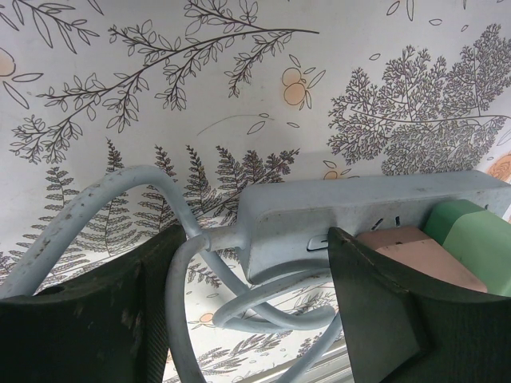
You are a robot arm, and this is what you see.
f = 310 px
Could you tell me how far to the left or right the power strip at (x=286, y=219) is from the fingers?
13 mm right

